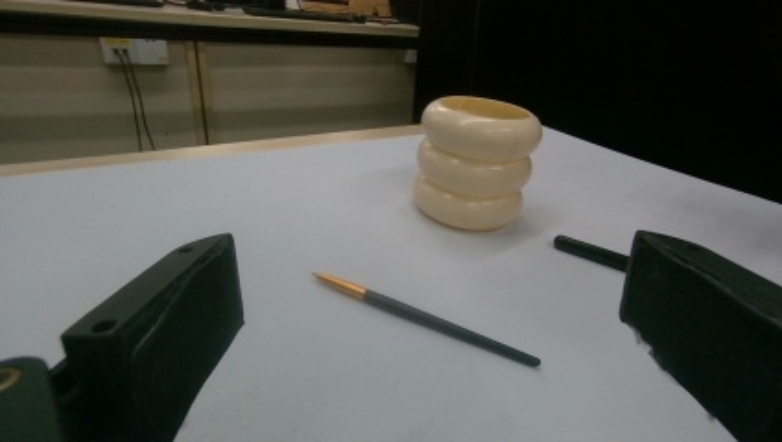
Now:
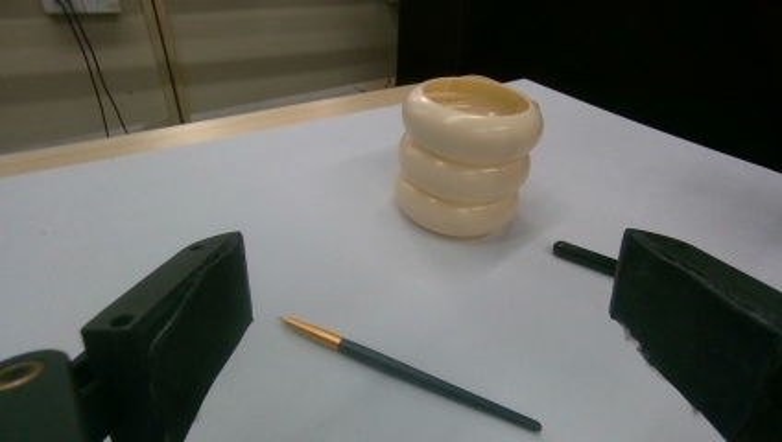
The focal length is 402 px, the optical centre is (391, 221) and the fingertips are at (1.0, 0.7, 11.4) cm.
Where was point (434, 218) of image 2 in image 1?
[448, 212]
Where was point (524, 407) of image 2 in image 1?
[526, 350]
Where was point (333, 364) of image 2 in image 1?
[358, 312]
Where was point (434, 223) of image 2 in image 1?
[448, 217]
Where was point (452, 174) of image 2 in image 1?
[465, 170]
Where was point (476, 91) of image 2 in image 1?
[486, 106]
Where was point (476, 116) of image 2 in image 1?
[485, 120]
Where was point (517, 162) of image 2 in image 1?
[520, 162]
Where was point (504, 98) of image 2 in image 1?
[509, 111]
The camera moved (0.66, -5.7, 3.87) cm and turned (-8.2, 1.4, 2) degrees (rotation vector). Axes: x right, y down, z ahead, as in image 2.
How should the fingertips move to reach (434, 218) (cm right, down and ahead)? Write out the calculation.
Same point in image 1: (448, 212)
Lens distortion: small
With the camera's turn undone = (448, 212) rotated by (8.2, -1.4, -2) degrees = (437, 152)
Shift in y = 152 - 218 = -66 px
Pixels from centre = 152 - 221 = -69 px
Depth = (focal length · move down - pixels from centre · move ahead) / shift = (402 · (-5.7) - (-69) · 3.87) / (-66) = (-2291.4 - (-267.03)) / (-66) = -2024.37 / (-66) = 30.7 cm
Right of the camera = (x - centre x) · depth / focal length = (434 - 391) · 30.7 / 402 = 3.3 cm
Down from the camera = (y - centre y) · depth / focal length = (218 - 221) · 30.7 / 402 = -0.2 cm
From the fingertips = (right, down, depth) - fingertips = (3.3, -0.2, 30.7) - (1.0, 0.7, 11.4) = (2.3, -0.9, 19.3) cm
Between the fingers? no
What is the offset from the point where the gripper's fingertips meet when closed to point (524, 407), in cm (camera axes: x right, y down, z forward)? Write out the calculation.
Same point in image 1: (526, 350)
Lens distortion: small
With the camera's turn undone = (526, 350) rotated by (8.2, -1.4, -2) degrees = (514, 284)
Shift in y = 284 - 407 = -123 px
Pixels from centre = 284 - 221 = 63 px
Depth = (focal length · move down - pixels from centre · move ahead) / shift = (402 · (-5.7) - 63 · 3.87) / (-123) = (-2291.4 - 243.81) / (-123) = -2535.21 / (-123) = 20.6 cm
Right of the camera = (x - centre x) · depth / focal length = (524 - 391) · 20.6 / 402 = 6.8 cm
Down from the camera = (y - centre y) · depth / focal length = (407 - 221) · 20.6 / 402 = 9.5 cm
From the fingertips = (right, down, depth) - fingertips = (6.8, 9.5, 20.6) - (1.0, 0.7, 11.4) = (5.8, 8.8, 9.2) cm
Between the fingers? no
